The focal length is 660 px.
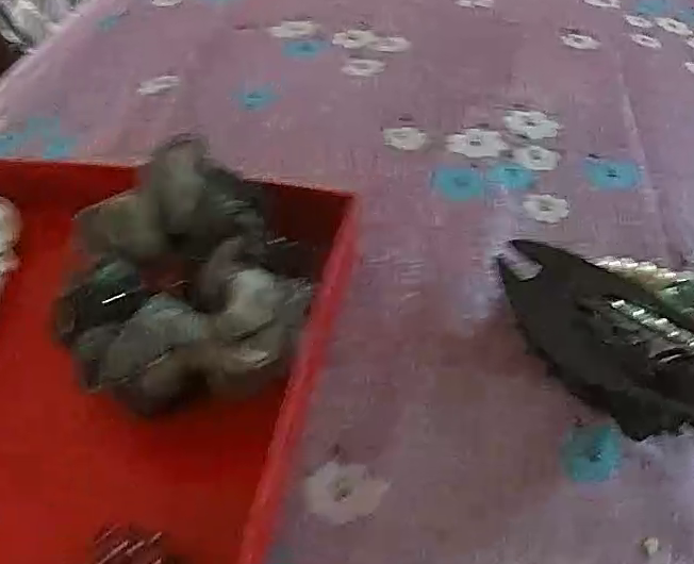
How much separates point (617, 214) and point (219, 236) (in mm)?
180

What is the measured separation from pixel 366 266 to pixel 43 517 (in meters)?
0.160

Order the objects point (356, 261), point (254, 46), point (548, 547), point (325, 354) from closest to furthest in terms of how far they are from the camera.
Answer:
point (548, 547) → point (325, 354) → point (356, 261) → point (254, 46)

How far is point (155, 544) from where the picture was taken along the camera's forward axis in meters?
0.178

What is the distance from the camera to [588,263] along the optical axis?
23.2cm

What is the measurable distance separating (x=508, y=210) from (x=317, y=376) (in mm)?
118

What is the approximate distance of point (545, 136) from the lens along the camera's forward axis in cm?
32.1

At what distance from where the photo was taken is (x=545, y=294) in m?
0.229

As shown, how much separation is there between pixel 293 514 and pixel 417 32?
0.980ft

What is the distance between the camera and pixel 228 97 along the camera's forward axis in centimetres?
35.0

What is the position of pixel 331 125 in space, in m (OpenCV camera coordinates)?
(-0.009, -0.081, 0.330)

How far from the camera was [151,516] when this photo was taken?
0.206 m

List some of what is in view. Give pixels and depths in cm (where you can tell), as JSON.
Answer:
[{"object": "floral-clothed counter", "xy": [489, 40], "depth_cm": 37.9}, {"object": "black hair clip", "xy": [632, 349], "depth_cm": 20.9}, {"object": "red tray", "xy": [265, 466]}]

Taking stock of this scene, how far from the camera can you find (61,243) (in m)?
0.284

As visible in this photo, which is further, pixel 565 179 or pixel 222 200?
pixel 565 179

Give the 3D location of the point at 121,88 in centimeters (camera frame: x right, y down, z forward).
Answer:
(-13.5, -12.0, 36.6)

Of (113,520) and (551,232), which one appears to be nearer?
(113,520)

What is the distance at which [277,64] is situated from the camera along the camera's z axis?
36.8 centimetres
